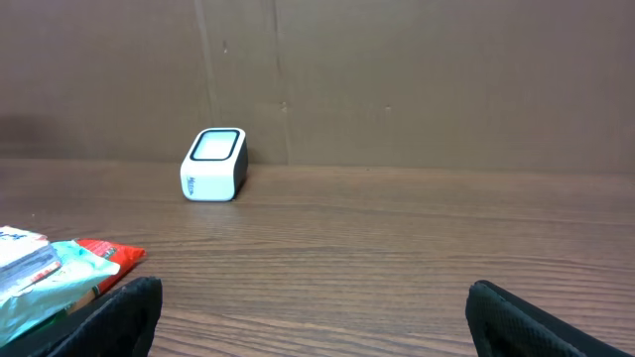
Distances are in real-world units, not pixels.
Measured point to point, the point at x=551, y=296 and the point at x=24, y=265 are 44.5 centimeters apart.
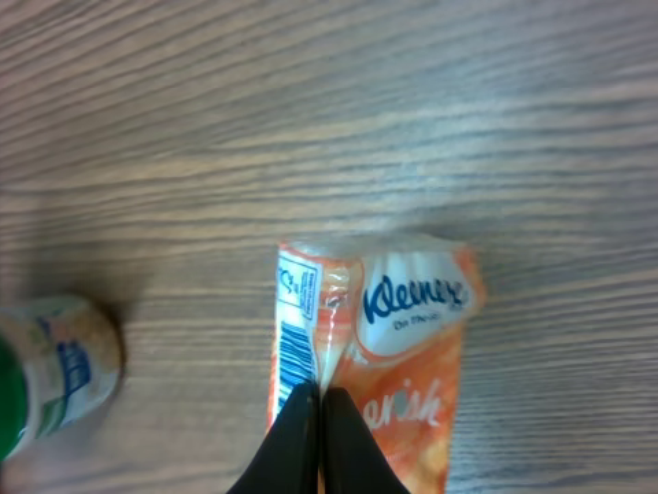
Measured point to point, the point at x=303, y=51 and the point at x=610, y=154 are 13.9 centimeters apart.
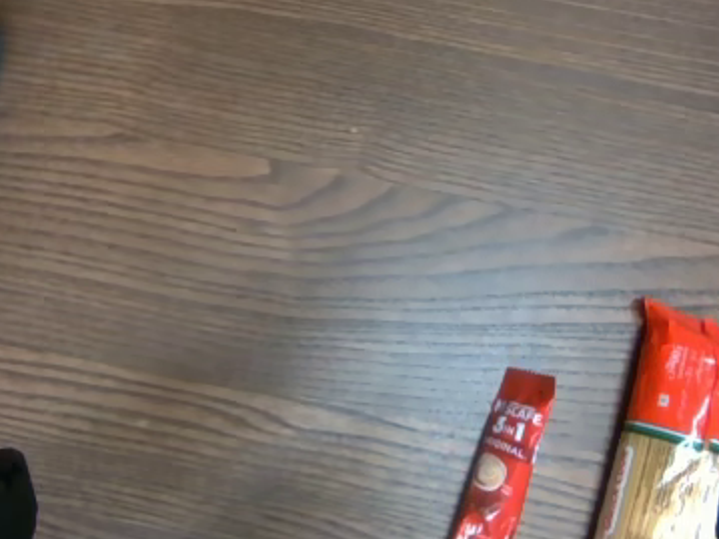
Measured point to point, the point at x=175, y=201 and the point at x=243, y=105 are 6.6 centimeters apart.
